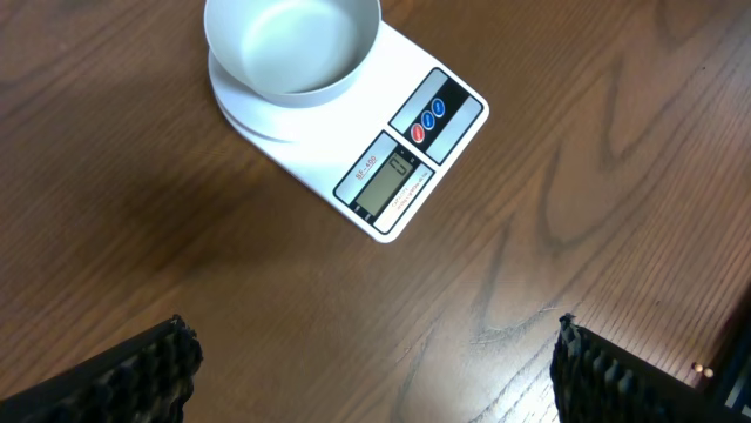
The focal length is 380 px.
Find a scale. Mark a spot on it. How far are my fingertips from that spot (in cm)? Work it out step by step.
Where the fingertips would meet: at (375, 347), depth ≈ 9.5 cm
Scale: at (371, 146), depth ≈ 30.9 cm
Forward = object depth - fingertip depth = 30.9 - 9.5 = 21.4 cm
Right of the fingertips ≈ -0.5 cm
Down from the fingertips ≈ -8.7 cm
Total distance = √(forward² + right² + down²) = √(21.4² + (-0.5)² + (-8.7)²) = 23.1 cm
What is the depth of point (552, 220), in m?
0.327
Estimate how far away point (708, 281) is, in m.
0.324
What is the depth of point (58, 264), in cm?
30.0
